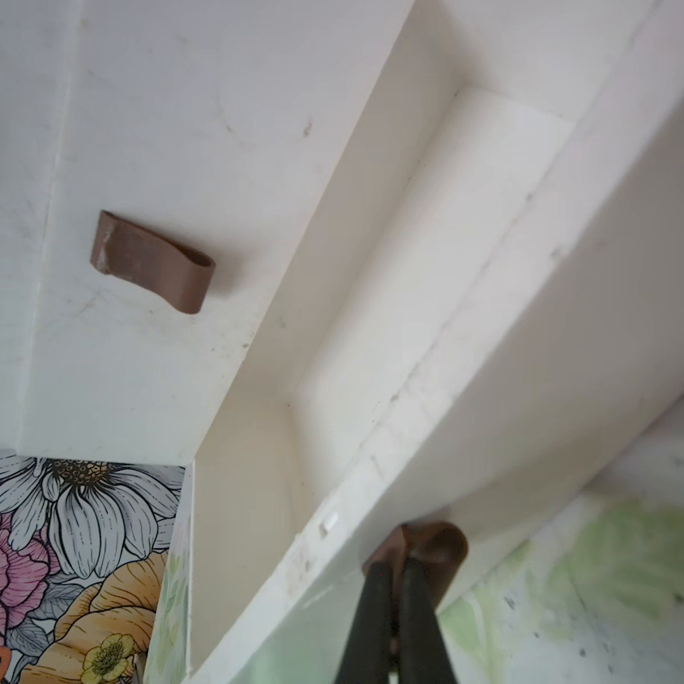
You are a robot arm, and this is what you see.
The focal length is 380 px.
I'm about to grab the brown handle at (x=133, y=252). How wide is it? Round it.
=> Close to 2 cm.
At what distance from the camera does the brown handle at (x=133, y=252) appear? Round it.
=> It's 13 cm away.
